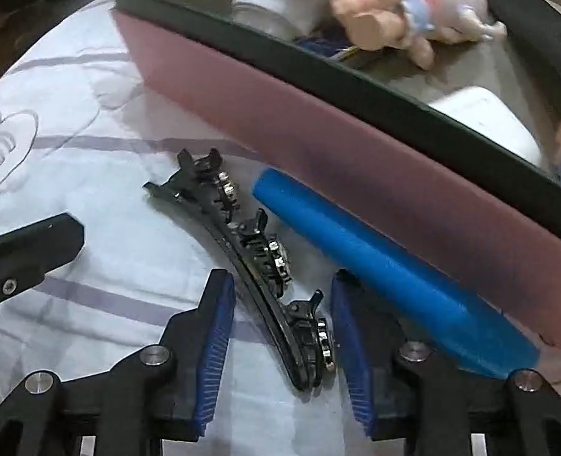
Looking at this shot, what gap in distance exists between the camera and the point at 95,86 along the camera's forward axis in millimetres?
177

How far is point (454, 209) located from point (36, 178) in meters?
0.169

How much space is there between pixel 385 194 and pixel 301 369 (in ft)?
0.182

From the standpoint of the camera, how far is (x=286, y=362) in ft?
0.358

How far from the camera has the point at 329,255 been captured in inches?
4.53

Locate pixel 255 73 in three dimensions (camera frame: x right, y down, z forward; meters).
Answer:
(-0.007, -0.045, 0.107)

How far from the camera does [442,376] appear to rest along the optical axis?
0.232 ft

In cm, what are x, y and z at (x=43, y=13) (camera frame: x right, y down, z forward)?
(-114.9, -99.3, 139.8)

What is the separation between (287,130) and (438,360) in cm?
8.0

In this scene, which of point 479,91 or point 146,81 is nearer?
point 479,91

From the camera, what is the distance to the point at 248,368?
0.113 meters

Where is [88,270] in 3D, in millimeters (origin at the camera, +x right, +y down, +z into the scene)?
(-70, 17, 131)

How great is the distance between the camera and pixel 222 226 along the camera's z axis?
12.5 cm

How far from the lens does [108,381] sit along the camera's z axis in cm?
6.9

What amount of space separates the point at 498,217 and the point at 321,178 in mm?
60

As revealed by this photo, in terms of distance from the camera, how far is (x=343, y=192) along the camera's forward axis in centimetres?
12.4

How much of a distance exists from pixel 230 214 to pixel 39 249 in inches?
2.55

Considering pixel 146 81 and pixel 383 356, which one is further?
pixel 146 81

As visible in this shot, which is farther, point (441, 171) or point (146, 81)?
point (146, 81)

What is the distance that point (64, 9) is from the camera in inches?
49.11

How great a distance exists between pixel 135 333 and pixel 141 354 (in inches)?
1.80

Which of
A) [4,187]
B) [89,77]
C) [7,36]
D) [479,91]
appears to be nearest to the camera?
[479,91]

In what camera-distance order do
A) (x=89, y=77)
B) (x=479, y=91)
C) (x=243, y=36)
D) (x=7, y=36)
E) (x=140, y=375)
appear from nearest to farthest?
(x=140, y=375) < (x=243, y=36) < (x=479, y=91) < (x=89, y=77) < (x=7, y=36)
